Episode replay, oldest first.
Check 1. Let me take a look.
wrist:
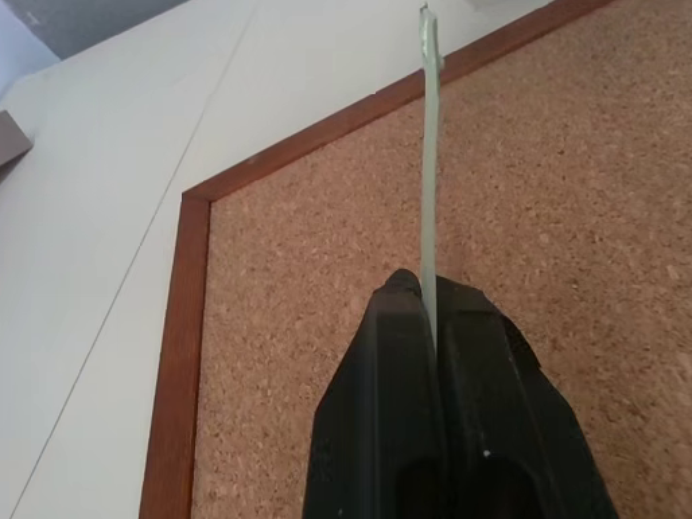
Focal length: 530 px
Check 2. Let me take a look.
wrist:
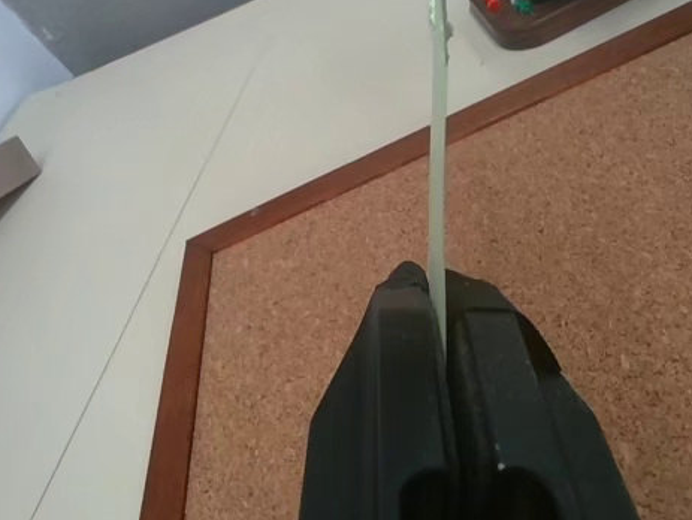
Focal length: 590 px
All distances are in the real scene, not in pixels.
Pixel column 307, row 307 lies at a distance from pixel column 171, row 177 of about 20.3 cm.
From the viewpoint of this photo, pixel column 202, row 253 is 29.2 cm away.
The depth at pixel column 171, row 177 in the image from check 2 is 39.5 cm.
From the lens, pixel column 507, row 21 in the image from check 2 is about 29.9 cm away.
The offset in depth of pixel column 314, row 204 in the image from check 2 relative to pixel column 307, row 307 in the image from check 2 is 4.1 cm.
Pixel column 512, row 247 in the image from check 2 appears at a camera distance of 20.3 cm.
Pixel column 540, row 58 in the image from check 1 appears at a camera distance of 20.6 cm.
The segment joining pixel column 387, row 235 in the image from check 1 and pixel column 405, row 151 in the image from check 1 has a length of 4.3 cm.
